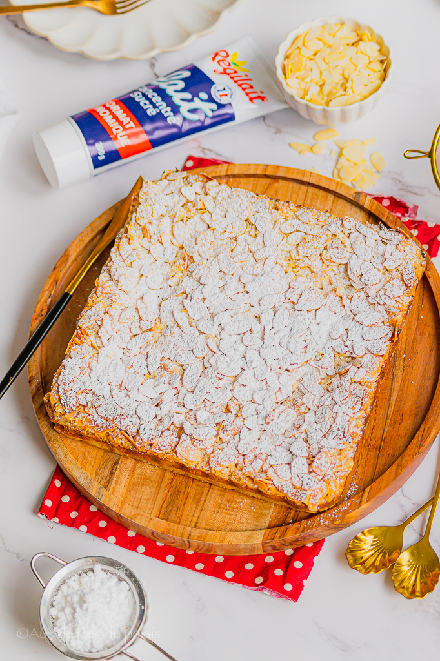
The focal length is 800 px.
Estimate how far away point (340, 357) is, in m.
0.51
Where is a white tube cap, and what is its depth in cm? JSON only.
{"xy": [62, 155], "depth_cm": 57.7}
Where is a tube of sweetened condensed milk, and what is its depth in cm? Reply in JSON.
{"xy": [160, 114], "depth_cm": 59.3}
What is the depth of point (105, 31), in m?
0.62
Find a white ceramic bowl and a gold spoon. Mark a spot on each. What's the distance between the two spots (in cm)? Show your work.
White ceramic bowl: at (325, 110), depth ≈ 57.2 cm
Gold spoon: at (379, 545), depth ≈ 52.2 cm
Offset across the image ≈ 30.0 cm
Depth offset = 57.2 - 52.2 = 5.0 cm
Total distance = sqrt(offset across the image^2 + depth offset^2) = sqrt(30.0^2 + 5.0^2) = 30.4 cm
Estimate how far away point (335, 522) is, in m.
0.50
